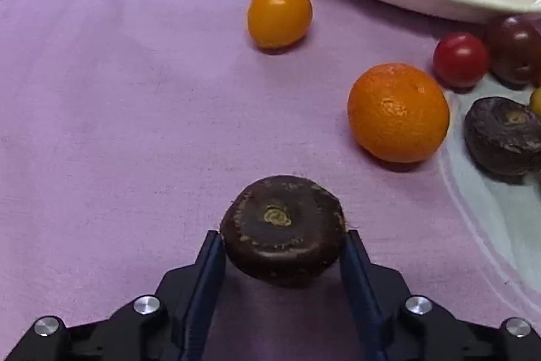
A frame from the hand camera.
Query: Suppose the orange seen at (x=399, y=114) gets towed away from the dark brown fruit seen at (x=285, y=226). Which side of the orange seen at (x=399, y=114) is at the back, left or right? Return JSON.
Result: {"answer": "left"}
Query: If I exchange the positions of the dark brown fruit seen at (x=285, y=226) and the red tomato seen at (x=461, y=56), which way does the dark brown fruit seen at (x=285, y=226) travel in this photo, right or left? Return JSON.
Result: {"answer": "right"}
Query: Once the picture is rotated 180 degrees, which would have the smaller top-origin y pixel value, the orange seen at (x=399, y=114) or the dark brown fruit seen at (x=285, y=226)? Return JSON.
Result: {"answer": "the dark brown fruit"}
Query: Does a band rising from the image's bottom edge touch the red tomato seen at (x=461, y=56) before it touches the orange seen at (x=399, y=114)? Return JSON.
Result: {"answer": "no"}
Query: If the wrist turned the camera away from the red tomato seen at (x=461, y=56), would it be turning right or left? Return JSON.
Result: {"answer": "left"}
